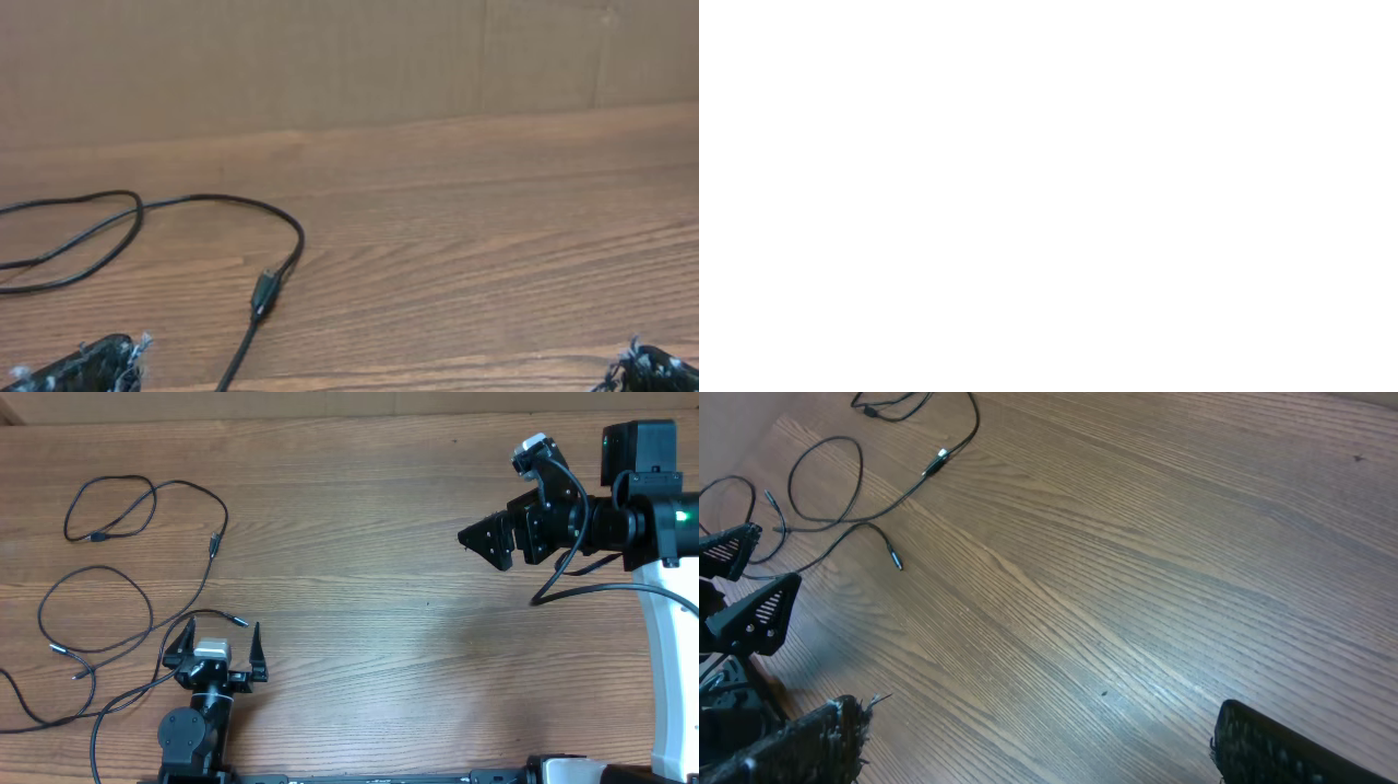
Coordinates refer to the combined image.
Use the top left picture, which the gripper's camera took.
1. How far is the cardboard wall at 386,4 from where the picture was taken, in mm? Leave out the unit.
560
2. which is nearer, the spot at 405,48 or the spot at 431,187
spot at 431,187
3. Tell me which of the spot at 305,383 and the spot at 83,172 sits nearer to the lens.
spot at 305,383
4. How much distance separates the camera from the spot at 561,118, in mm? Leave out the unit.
592
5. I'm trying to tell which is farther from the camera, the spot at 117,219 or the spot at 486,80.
spot at 486,80
